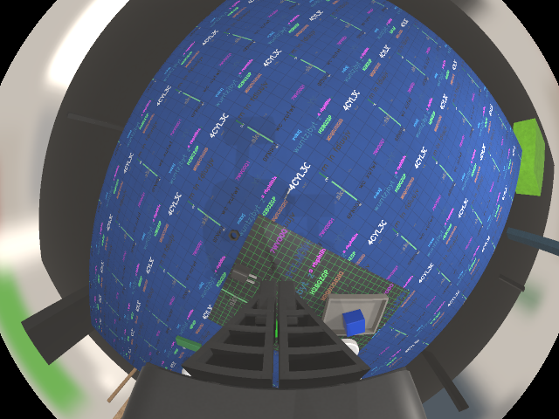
Input: What's nearer the camera in this picture, the block at [188, 343] or the plug at [242, 273]?
Output: The plug is nearer.
Input: Looking at this photo, what's the depth of the tray at [342, 307] in cm?
Output: Somewhere near 36.4 centimetres.
Input: which of the point at [141, 52] and the nut at [231, 235] does the camera see from farther away
Output: The point at [141, 52] is deeper.
Input: What's the distance between the tray at [342, 307] and the cube at [354, 322] in cm?
Output: My estimate is 4.6 centimetres.
Input: depth of the cube at [354, 322]
[cm]
Output: Close to 32.4 centimetres.
Input: What's the depth to the point at [467, 242] in cm?
Output: Approximately 32.6 centimetres.
Input: farther from camera: the point at [113, 78] than the point at [422, 327]? Reply YES or NO.
Output: YES.
